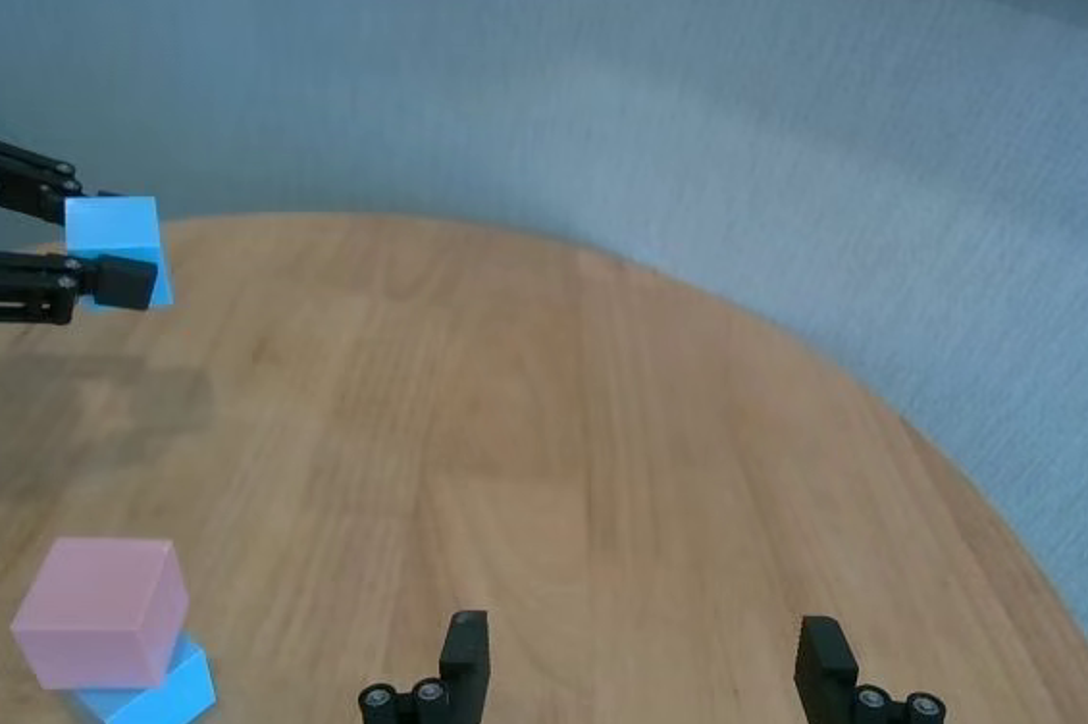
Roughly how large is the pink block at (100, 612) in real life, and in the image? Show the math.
Physical size ≈ 4.1 cm
Opposite edges: (100, 538), (100, 690)
Size in pixels = 690 − 538 = 152 px
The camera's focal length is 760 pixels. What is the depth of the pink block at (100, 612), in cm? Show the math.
Depth = focal length × physical size / size in pixels = 760 × 4.1 / 152 = 20.5 cm
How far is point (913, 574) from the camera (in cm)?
35.5
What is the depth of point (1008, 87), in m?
0.391
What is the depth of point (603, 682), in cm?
27.9
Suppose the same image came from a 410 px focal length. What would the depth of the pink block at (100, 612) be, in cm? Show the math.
Depth = focal length × physical size / size in pixels = 410 × 4.1 / 152 = 11.1 cm
